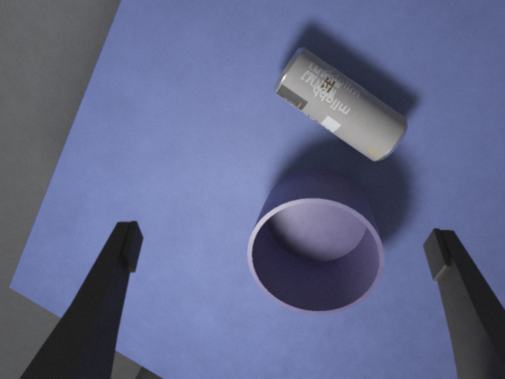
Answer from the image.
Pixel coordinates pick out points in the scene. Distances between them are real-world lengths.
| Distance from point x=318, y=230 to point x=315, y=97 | 0.177 m |
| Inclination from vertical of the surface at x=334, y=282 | 2 deg |
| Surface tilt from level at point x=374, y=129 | 7 deg |
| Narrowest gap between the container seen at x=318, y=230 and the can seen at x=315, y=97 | 0.036 m |
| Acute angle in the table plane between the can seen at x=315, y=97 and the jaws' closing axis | 31 deg |
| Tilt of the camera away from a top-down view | 25 deg |
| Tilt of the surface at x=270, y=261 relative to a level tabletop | 88 deg |
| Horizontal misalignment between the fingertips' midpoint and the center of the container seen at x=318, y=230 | 0.147 m |
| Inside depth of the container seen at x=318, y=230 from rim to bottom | 0.092 m |
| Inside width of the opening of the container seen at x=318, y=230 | 0.127 m |
